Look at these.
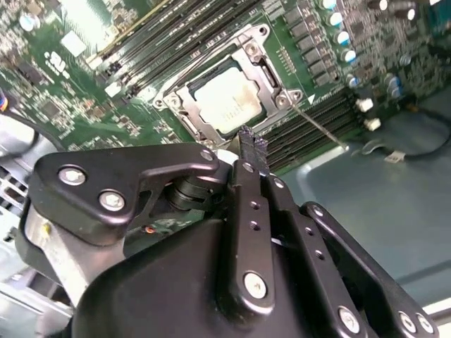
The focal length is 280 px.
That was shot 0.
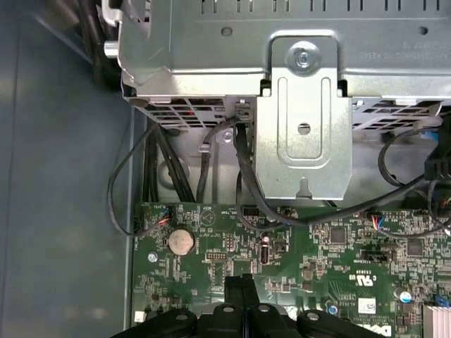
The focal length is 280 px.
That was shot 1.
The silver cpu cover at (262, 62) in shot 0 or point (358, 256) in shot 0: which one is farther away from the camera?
The silver cpu cover at (262, 62) in shot 0
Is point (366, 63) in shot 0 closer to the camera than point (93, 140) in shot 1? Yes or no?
No
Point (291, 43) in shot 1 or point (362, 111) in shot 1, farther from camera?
Point (362, 111) in shot 1
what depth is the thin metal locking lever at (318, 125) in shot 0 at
23.5cm
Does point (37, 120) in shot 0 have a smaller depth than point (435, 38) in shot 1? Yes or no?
No
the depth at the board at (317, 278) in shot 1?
21.7cm
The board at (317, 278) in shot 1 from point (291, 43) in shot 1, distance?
17.0cm
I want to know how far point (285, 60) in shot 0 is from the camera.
20.6cm
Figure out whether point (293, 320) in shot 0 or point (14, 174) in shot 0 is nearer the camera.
Point (293, 320) in shot 0
